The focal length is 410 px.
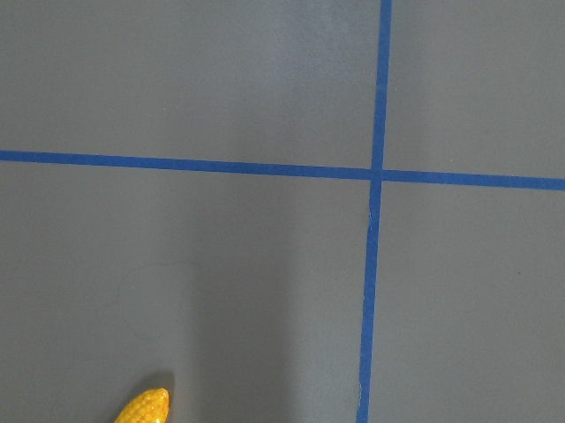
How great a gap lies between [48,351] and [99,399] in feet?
0.218

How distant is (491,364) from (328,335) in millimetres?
140

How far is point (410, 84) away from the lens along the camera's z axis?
364 millimetres

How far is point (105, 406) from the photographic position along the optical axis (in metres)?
0.376

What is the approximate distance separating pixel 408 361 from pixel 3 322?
0.379m

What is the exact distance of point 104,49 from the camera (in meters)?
0.390

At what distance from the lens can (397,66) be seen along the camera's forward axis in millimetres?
365

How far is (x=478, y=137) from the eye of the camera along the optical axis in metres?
0.357

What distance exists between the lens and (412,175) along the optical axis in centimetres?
36.0

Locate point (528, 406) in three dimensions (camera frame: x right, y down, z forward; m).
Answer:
(0.209, 0.168, 0.345)

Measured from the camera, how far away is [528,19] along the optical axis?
35.7cm

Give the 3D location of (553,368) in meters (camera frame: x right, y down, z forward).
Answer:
(0.231, 0.135, 0.344)

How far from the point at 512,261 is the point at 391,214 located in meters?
0.110

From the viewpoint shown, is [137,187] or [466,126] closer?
[466,126]

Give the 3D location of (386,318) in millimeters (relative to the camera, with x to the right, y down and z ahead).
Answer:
(91, 96, 358)

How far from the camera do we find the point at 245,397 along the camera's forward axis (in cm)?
36.5

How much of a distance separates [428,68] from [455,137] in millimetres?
67

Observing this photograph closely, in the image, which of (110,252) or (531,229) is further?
(110,252)

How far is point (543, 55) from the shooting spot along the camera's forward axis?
0.354 meters

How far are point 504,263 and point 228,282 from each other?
243mm
